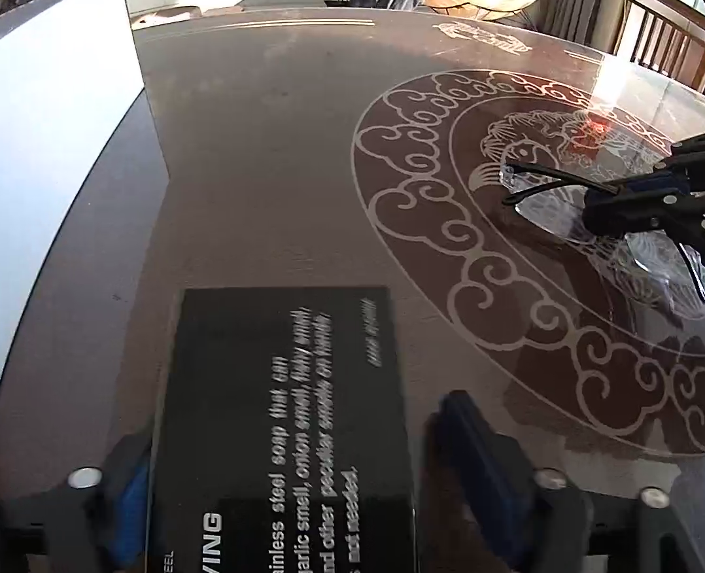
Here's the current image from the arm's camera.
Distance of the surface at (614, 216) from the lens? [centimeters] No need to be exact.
17

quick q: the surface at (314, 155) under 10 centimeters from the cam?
No

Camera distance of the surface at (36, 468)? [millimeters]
114

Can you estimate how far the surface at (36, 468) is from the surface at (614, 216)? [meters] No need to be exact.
0.29

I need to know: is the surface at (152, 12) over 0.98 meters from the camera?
Yes

